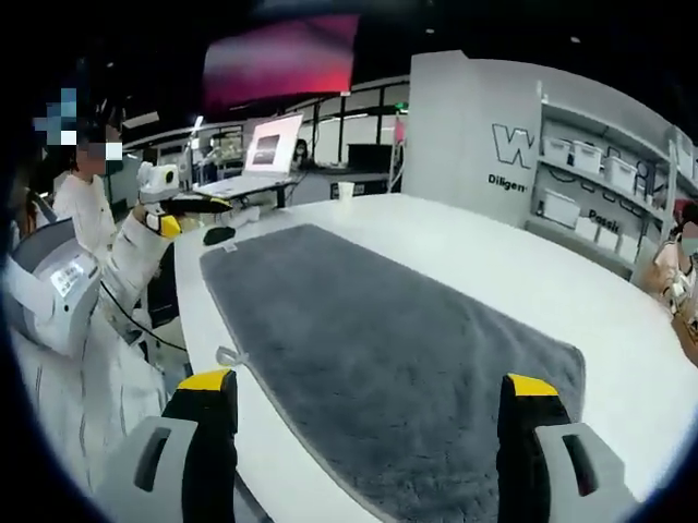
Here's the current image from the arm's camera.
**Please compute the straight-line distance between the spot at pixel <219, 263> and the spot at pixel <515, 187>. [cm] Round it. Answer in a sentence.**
My estimate is 280 cm.

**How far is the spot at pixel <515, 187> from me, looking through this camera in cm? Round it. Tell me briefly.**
208 cm from the camera.

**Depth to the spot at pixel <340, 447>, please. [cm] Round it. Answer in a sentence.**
The camera is 15 cm from the spot at pixel <340, 447>.

